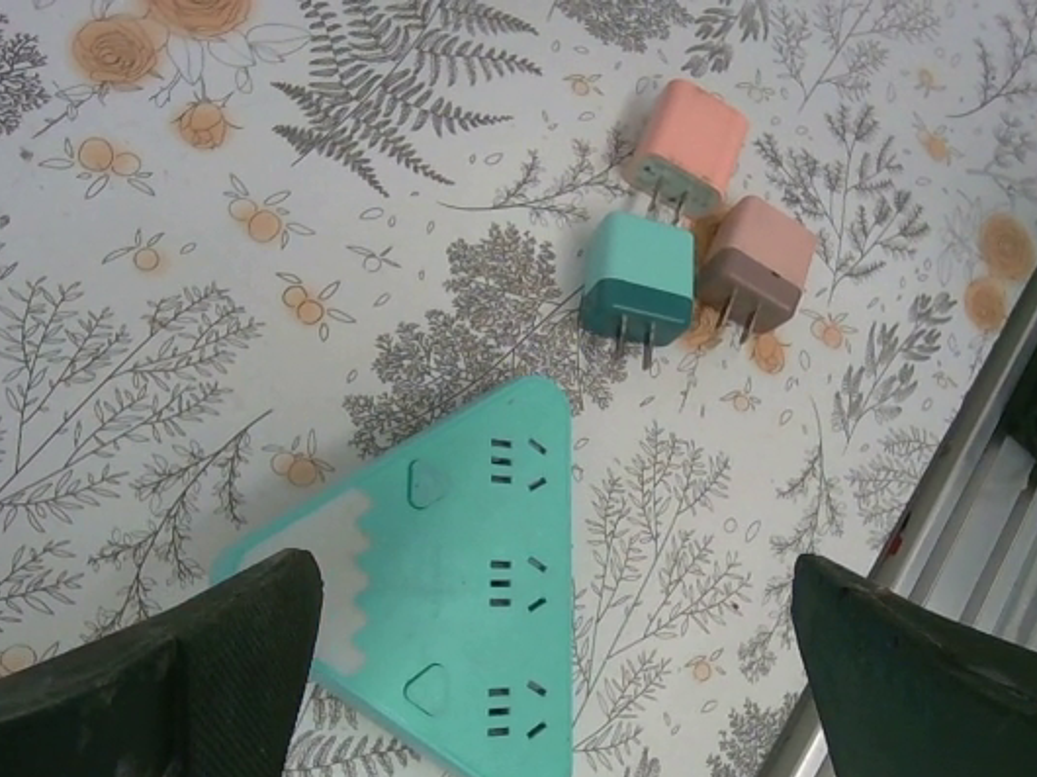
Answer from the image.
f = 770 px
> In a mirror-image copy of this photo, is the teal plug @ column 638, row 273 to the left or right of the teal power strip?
left
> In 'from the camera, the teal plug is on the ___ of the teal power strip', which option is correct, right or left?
right
